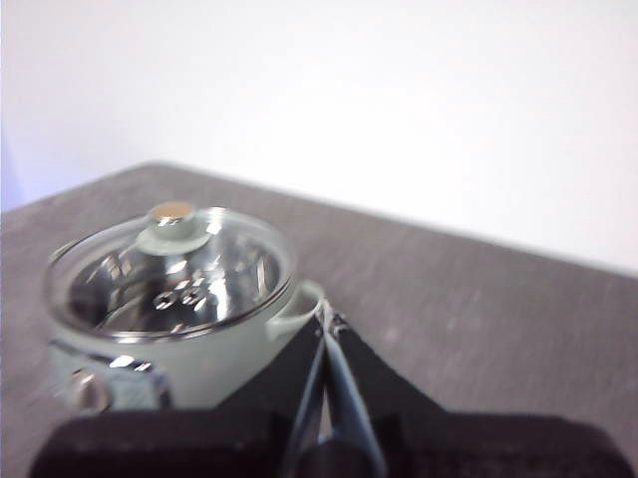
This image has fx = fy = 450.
Q: how far is pixel <615, 358> from pixel <189, 391> in real life
Options: 494 mm | 884 mm | 1581 mm
A: 494 mm
Q: Seen from the camera, which is farther off, pixel <615, 358> or pixel <484, 132>?
Options: pixel <484, 132> | pixel <615, 358>
A: pixel <484, 132>
Q: How far into the scene is pixel <44, 281>, counting from the camera?
Options: 418 mm | 767 mm | 1405 mm | 228 mm
A: 418 mm
Q: Pixel <110, 178> and pixel <372, 353>: which one is nearer to the camera?
Options: pixel <372, 353> | pixel <110, 178>
A: pixel <372, 353>
